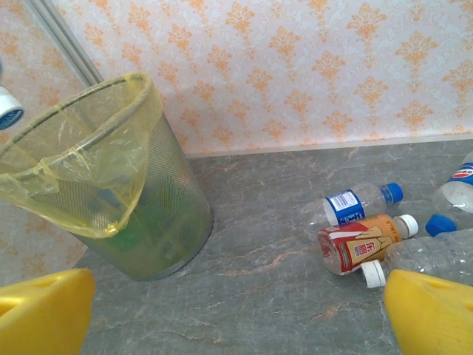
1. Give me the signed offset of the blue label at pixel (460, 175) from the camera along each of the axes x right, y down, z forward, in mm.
(302, 1, 390)
